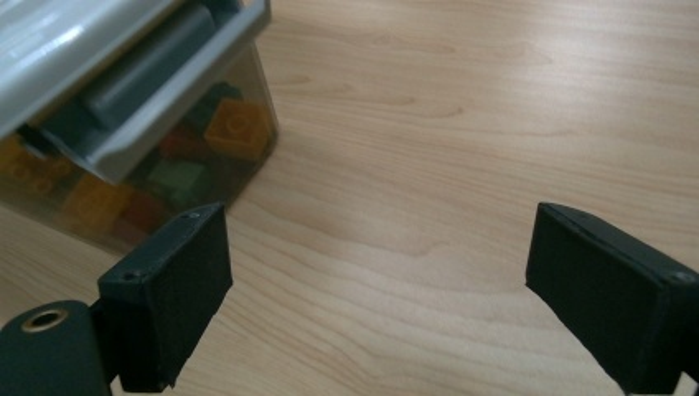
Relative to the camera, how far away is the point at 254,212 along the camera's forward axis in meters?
0.219

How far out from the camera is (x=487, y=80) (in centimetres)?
24.7

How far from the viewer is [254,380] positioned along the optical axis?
0.169 meters

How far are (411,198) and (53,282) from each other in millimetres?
220

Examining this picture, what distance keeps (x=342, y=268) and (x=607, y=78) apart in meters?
0.211

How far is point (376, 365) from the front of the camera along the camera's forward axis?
165 millimetres

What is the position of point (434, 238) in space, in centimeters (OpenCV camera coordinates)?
(4.6, 2.2, 19.3)

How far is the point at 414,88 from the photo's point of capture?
254 millimetres

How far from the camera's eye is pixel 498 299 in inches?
6.73

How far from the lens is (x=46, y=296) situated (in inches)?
8.28

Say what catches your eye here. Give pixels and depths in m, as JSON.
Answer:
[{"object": "pale grey lid", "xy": [73, 33], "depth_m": 0.106}]

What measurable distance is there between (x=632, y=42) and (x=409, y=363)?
0.261 metres

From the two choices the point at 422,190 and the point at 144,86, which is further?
the point at 422,190

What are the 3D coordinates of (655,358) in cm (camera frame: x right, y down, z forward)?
(5.2, 2.7, 6.1)

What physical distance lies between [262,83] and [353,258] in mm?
112

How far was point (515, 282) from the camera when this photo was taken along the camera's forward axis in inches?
6.84

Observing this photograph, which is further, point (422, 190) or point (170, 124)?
point (422, 190)

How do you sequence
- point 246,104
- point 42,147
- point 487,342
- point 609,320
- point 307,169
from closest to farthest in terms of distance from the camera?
point 609,320 < point 42,147 < point 487,342 < point 246,104 < point 307,169
